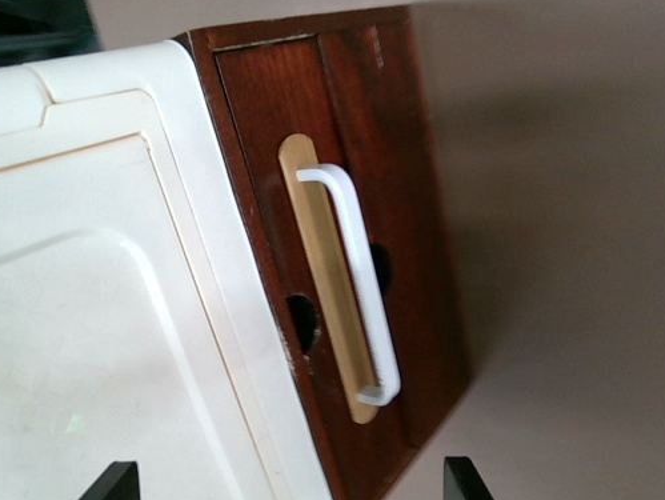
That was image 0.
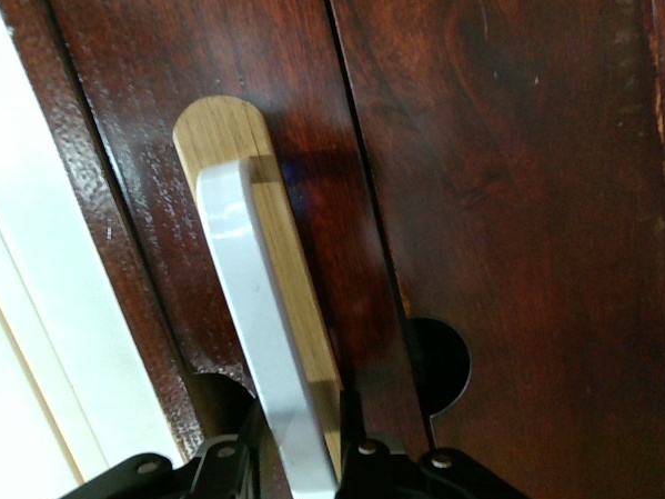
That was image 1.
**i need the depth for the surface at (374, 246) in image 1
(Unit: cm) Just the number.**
14.7

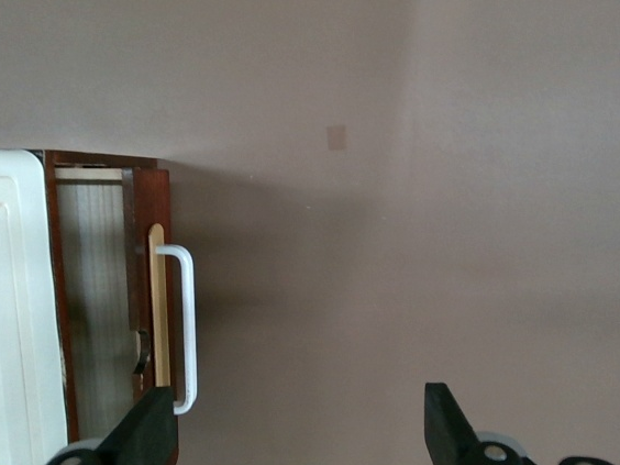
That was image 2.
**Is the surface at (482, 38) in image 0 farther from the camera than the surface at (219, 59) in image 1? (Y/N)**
Y

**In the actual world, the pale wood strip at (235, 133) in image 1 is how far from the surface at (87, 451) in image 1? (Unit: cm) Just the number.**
13.4

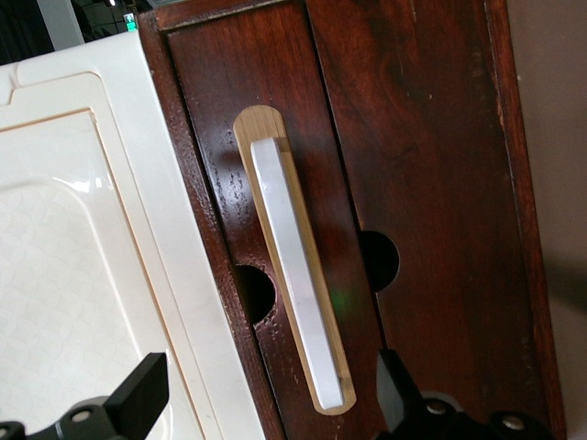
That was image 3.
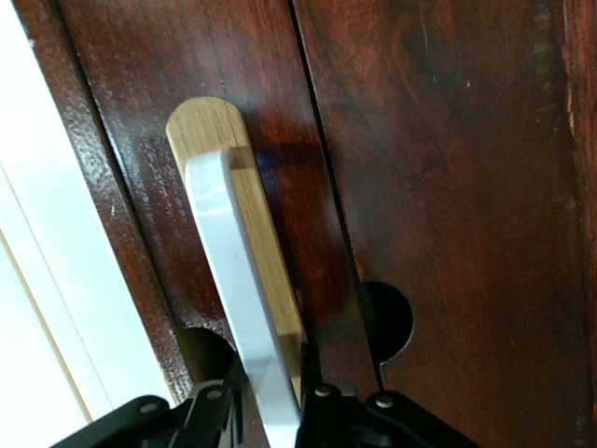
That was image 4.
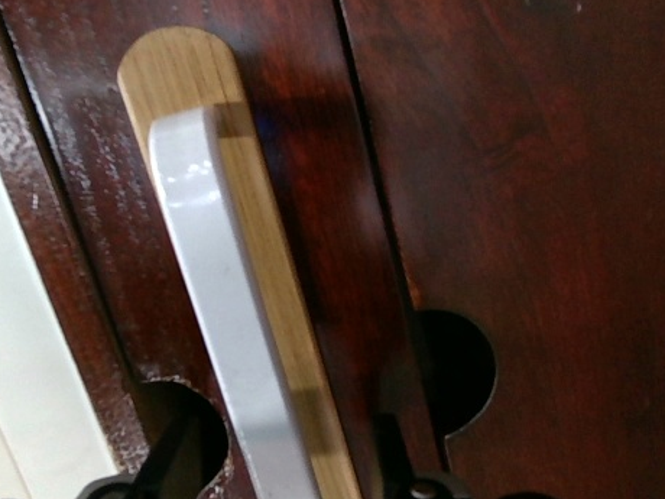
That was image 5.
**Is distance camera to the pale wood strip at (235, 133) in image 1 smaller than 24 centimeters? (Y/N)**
Y

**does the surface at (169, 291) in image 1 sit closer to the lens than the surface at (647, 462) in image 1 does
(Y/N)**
Y

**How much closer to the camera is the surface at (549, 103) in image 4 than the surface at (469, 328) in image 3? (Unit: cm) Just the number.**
9.4

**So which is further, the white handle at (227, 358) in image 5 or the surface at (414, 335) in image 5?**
surface at (414, 335) in image 5

